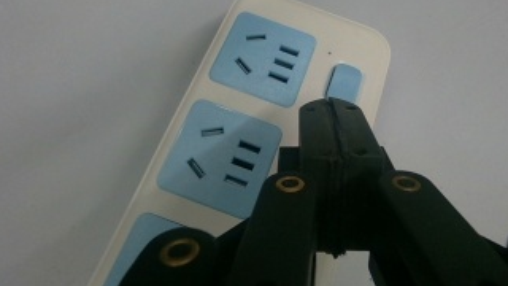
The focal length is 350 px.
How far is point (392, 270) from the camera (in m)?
0.07
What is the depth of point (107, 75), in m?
0.16
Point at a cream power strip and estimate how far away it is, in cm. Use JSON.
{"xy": [296, 97], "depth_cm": 13.2}
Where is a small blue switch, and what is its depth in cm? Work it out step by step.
Location: (345, 81)
Opposite edges: (331, 78), (360, 86)
Apparent span = √((360 − 331)² + (86 − 78)²) = 30 px
Actual span ≈ 1.2 cm
Distance = focal length × actual span ÷ apparent span = 350 × 1.2 ÷ 30 = 14.0 cm
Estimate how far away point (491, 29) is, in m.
0.19
